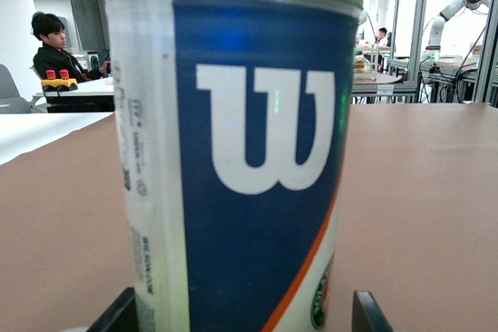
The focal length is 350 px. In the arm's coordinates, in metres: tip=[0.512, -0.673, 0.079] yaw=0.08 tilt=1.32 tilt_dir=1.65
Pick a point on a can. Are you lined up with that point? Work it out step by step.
Can: pixel (241, 182)
Where the gripper would land, going straight down: below the picture
Gap right in the picture ≈ 0.005 m
Gap up in the picture ≈ -0.049 m (measured in the arm's xy plane; from this camera angle, the point appears above the landing spot)
Picture right, in the arm's axes = (cos(yaw), sin(yaw)) = (cos(0.08), sin(0.08)) = (0.997, 0.080)
Picture up, in the arm's axes = (-sin(yaw), cos(yaw)) = (-0.080, 0.997)
Move = gap right * picture right + gap up * picture up = 0.005 * (0.997, 0.080) + (-0.049) * (-0.080, 0.997) = (0.009, -0.048) m
Goal = tip + move = (0.512, -0.673) + (0.009, -0.048) = (0.521, -0.721) m
Length of the move = sqrt(0.009^2 + (-0.048)^2) = 0.049 m
Lined up (within 0.02 m)? 0.049 >= 0.02, so no
